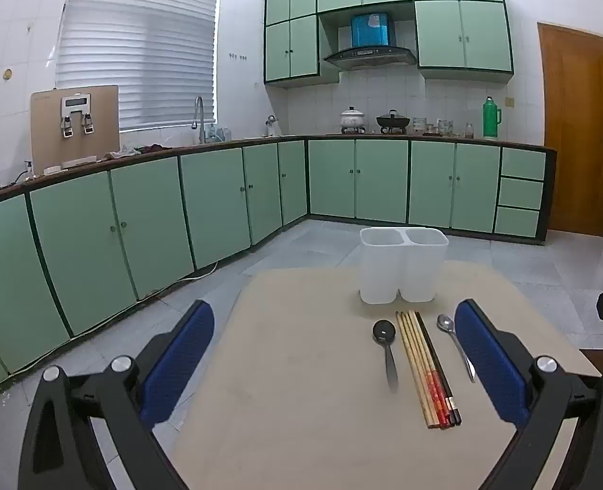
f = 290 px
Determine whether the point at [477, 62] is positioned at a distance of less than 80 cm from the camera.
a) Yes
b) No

b) No

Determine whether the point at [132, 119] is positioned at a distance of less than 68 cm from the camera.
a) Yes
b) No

b) No

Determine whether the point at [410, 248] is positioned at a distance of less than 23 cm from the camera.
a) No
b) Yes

a) No

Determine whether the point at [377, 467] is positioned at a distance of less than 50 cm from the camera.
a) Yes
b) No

a) Yes

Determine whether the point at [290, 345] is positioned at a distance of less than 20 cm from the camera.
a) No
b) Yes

a) No

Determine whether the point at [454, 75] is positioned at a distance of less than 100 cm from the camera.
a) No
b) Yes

a) No

